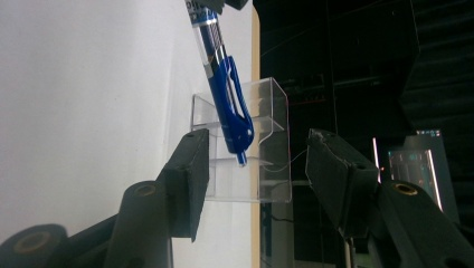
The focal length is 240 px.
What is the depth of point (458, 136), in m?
1.927
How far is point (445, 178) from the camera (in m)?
1.545
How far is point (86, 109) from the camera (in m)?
0.175
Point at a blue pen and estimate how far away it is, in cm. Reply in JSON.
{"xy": [219, 65], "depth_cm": 10.6}
